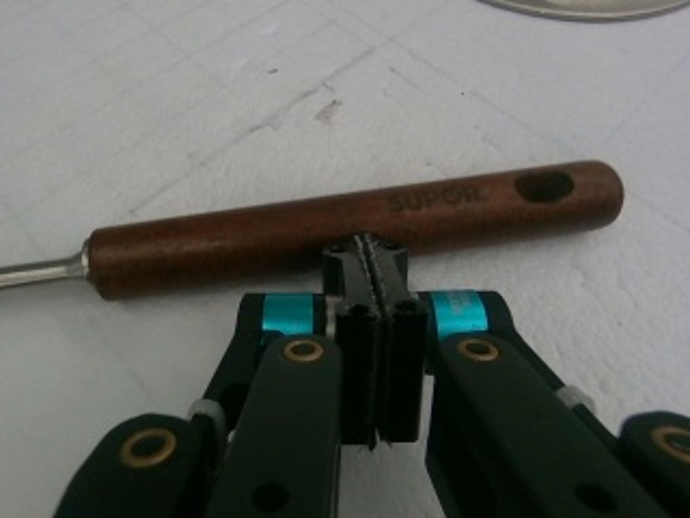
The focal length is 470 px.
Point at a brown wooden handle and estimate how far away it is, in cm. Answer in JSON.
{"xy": [473, 210], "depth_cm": 11.1}
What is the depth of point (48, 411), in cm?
10.1
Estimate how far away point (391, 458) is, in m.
0.090
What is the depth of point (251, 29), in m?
0.161
